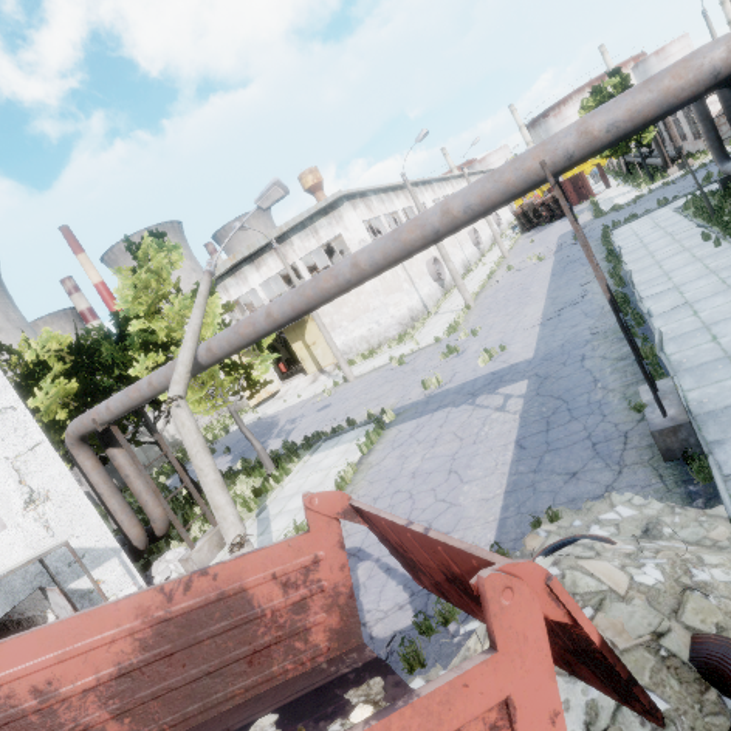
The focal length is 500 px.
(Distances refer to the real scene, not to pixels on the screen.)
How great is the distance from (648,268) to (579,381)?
28.8 feet

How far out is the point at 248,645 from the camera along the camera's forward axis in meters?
5.10

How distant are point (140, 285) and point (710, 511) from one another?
15830 mm

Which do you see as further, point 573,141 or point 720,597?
point 573,141

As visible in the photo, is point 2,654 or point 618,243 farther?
point 618,243

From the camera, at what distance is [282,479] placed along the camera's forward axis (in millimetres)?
17894

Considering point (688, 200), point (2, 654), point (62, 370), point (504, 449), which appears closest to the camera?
point (2, 654)

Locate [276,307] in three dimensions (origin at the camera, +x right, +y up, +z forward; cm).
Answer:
(-177, 117, 979)

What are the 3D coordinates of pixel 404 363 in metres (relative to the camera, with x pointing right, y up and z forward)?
(2.01, 0.18, 25.34)

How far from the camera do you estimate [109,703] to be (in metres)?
4.54

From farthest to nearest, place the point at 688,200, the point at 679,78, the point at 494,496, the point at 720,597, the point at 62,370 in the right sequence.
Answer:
the point at 688,200 > the point at 62,370 > the point at 494,496 > the point at 679,78 > the point at 720,597

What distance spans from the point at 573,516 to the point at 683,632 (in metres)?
3.31

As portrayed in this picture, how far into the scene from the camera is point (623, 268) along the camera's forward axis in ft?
66.1

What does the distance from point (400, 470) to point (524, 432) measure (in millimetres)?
3475

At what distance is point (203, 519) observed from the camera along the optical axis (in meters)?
17.3

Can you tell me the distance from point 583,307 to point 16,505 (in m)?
18.3

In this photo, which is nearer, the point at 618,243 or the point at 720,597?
the point at 720,597

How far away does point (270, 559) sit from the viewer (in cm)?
526

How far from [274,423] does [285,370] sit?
19.3 meters

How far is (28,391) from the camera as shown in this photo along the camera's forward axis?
19.4 metres

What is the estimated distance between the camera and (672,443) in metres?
7.86

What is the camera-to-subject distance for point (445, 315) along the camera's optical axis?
32.6 meters

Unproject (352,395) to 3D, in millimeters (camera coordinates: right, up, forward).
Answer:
(-663, -1445, 24757)
